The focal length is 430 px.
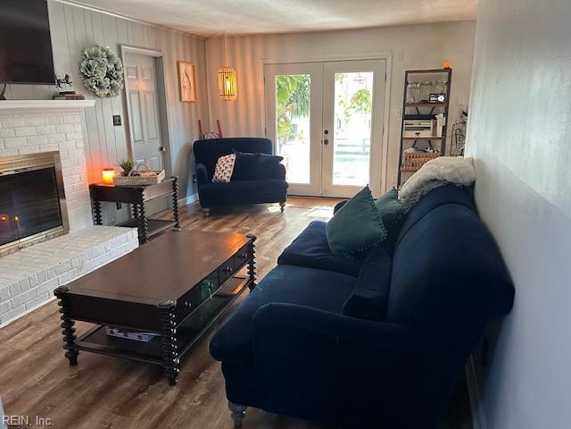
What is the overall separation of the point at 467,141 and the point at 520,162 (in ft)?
8.95

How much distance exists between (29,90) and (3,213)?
1.04 m

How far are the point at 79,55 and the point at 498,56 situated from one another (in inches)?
145

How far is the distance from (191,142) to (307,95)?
5.83ft

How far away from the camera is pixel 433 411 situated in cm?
153

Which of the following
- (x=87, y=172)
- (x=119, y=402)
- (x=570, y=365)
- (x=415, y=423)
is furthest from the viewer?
(x=87, y=172)

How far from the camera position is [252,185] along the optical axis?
531 cm

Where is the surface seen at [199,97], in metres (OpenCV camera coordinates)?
(-1.25, -1.69, 6.17)

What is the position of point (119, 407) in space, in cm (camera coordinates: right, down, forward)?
(-78, 90, 199)

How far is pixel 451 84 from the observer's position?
5363mm

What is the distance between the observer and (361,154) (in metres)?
6.02

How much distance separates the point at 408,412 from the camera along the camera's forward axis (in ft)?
5.10

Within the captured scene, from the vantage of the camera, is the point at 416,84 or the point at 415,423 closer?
the point at 415,423

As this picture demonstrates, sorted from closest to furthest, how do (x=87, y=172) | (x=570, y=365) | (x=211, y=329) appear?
(x=570, y=365), (x=211, y=329), (x=87, y=172)

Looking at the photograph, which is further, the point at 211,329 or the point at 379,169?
the point at 379,169

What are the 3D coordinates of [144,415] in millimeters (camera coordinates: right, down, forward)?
(-641, 914, 1944)

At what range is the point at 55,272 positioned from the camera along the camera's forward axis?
3098 millimetres

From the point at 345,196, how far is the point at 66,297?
4.57m

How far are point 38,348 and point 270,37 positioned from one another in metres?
4.87

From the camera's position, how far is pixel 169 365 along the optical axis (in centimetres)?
213

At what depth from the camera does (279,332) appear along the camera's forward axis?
5.34 ft

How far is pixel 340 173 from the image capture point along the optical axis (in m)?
6.18

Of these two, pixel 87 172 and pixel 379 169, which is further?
pixel 379 169
